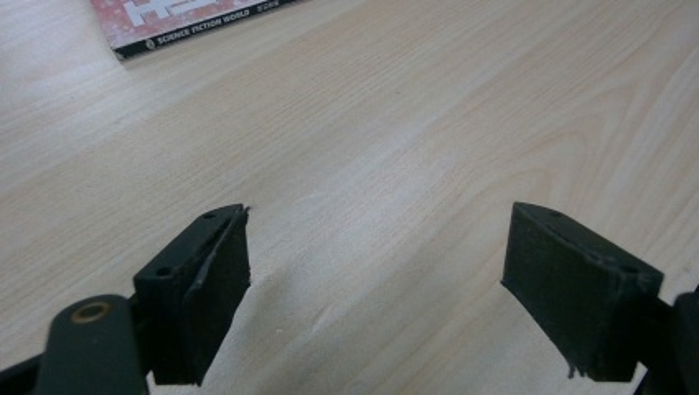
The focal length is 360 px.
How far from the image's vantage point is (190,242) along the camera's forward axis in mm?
74

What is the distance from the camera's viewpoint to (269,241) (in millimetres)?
124

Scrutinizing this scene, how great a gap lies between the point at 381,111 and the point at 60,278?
0.131 meters

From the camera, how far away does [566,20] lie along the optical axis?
187mm

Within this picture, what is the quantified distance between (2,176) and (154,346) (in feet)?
0.395

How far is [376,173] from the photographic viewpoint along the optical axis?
0.139m

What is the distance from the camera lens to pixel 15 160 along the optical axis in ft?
0.444

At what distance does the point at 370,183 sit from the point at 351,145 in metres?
0.019

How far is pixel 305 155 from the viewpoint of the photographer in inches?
5.58

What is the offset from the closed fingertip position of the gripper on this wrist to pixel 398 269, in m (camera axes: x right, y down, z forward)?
(0.007, 0.017, 0.008)

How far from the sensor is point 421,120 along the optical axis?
15.2 centimetres

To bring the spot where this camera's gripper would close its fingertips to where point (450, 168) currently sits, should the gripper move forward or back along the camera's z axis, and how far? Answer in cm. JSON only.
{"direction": "forward", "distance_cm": 2.7}

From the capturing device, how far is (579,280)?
69mm

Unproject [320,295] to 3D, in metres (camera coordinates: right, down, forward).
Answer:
(-0.009, 0.032, 0.116)

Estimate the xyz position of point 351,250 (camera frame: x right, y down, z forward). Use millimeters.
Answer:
(1, 18, 124)

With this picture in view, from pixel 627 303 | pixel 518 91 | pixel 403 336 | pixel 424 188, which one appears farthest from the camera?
pixel 518 91

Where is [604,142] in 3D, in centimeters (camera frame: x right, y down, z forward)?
(10.6, -2.3, 14.8)

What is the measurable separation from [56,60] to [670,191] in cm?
26.8

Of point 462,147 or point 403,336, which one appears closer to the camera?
point 403,336

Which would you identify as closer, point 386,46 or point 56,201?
point 56,201

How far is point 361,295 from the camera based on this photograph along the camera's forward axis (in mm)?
117

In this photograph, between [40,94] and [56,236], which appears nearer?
[56,236]

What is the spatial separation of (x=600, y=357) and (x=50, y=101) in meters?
0.205

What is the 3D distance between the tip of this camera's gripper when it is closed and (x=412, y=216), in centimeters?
2.2

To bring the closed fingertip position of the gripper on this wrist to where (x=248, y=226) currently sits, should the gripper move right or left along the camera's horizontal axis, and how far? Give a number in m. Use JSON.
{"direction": "left", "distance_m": 0.046}

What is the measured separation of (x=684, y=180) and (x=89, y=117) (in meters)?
0.244

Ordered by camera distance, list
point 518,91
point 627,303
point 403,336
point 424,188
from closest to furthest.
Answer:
point 627,303 → point 403,336 → point 424,188 → point 518,91
